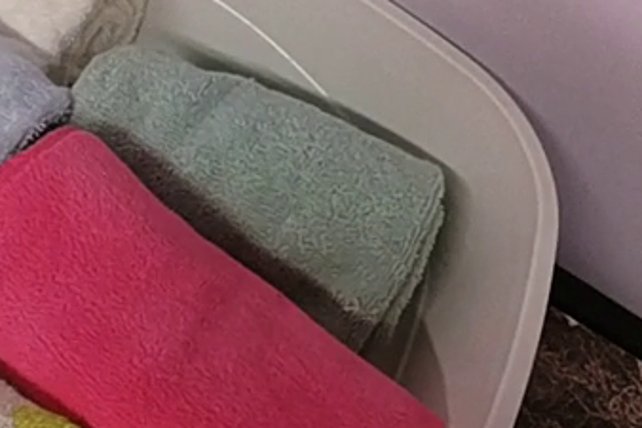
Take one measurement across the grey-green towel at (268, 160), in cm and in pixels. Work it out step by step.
Real size ≈ 13.2 cm
Endpoints: (119, 47), (420, 276)
Apparent size = √((420 − 119)² + (276 − 47)²) = 378 px
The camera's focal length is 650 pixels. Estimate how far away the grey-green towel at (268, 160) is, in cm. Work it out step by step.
Depth = focal length × real size ÷ apparent size = 650 × 13.2 ÷ 378 = 22.7 cm
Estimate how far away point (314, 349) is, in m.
0.184
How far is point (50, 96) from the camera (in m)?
0.189
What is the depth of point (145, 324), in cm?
16.3
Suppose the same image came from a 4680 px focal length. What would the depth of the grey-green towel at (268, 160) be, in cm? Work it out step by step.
Depth = focal length × real size ÷ apparent size = 4680 × 13.2 ÷ 378 = 163.4 cm
